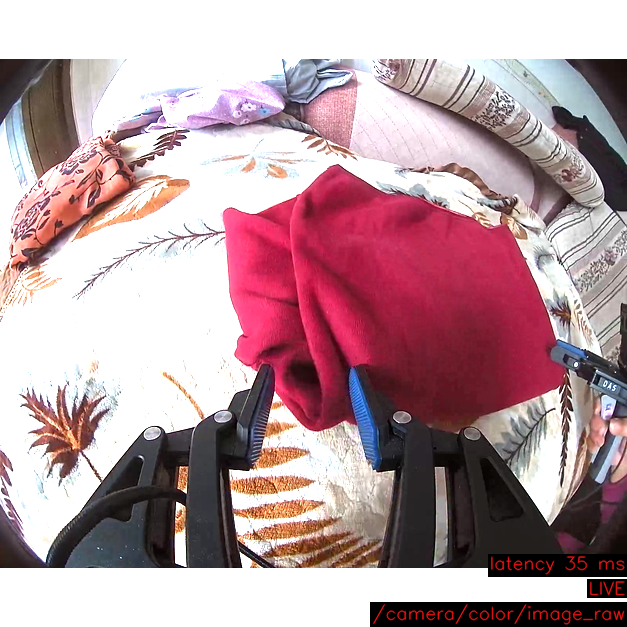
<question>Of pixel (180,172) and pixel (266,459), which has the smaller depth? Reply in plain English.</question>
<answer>Depth-wise, of pixel (180,172) and pixel (266,459), the nearer is pixel (266,459).</answer>
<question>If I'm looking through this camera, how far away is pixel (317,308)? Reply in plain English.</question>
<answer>Pixel (317,308) sits 14.3 cm from the camera.</answer>
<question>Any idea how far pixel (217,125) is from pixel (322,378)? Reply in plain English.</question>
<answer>As the crow flies, pixel (217,125) to pixel (322,378) is 46.2 cm.</answer>
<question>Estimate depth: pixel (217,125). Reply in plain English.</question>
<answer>The camera depth at pixel (217,125) is 31.7 cm.</answer>
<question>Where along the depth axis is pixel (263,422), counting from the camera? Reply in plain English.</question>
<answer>The picture puts pixel (263,422) at a depth of 8.7 cm.</answer>
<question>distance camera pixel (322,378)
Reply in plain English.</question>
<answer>The z-distance from the camera to pixel (322,378) is 12.9 cm.</answer>
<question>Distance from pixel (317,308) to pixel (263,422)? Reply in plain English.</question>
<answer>The Euclidean distance from pixel (263,422) to pixel (317,308) measures 7.6 cm.</answer>
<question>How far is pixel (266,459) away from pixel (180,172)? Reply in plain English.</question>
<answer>distance from pixel (266,459) to pixel (180,172) is roughly 36.2 cm</answer>
